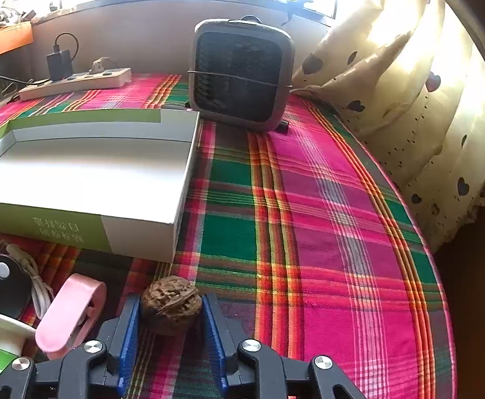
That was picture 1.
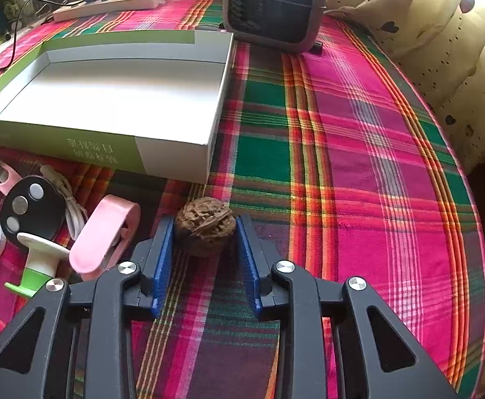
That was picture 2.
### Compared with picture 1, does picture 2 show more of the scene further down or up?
down

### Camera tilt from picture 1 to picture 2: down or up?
down

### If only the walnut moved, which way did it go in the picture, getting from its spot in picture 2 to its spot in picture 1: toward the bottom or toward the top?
toward the bottom

